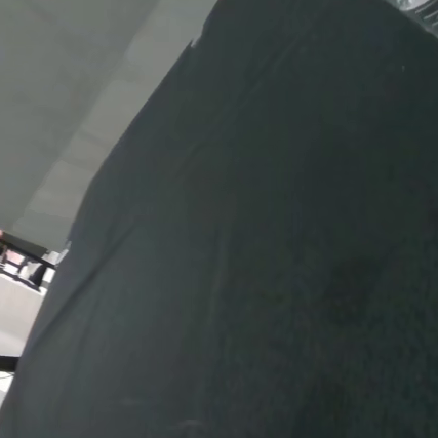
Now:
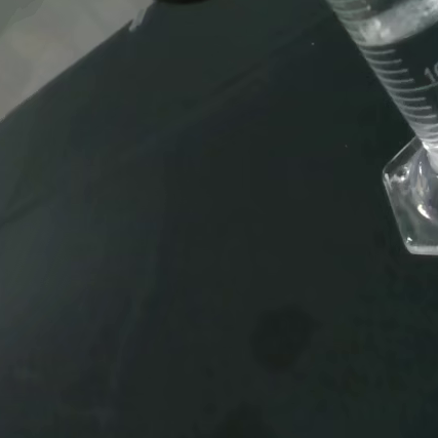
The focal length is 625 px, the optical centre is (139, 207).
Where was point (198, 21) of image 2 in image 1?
[248, 10]
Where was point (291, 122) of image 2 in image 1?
[340, 65]
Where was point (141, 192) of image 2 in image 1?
[213, 188]
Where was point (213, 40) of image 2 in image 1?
[263, 21]
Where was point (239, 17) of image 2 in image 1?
out of view
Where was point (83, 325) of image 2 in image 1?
[174, 333]
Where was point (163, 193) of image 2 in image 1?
[232, 181]
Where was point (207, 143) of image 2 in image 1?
[266, 118]
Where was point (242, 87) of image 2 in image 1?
[292, 52]
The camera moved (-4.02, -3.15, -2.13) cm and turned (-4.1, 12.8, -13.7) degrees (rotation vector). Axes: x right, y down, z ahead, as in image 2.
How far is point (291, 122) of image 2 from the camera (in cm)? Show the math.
Match in image 1: (340, 65)
Lens distortion: small
Without the rotation = (340, 65) rotated by (4.1, -12.8, 13.7) degrees = (229, 60)
Shift in x = 229 - 291 = -62 px
Pixels from centre = 229 - 139 = 90 px
Depth = (focal length * move right - pixels from centre * move ahead) / shift = (625 * (-4.02) - 90 * (-2.13)) / (-62) = (-2512.5 - (-191.7)) / (-62) = -2320.8 / (-62) = 37.4 cm
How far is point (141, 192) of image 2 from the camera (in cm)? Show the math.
Match in image 1: (213, 188)
Lens distortion: small
Without the rotation = (213, 188) rotated by (4.1, -12.8, 13.7) degrees = (82, 145)
Shift in x = 82 - 141 = -59 px
Pixels from centre = 82 - 139 = -57 px
Depth = (focal length * move right - pixels from centre * move ahead) / shift = (625 * (-4.02) - (-57) * (-2.13)) / (-59) = (-2512.5 - 121.41) / (-59) = -2633.91 / (-59) = 44.6 cm
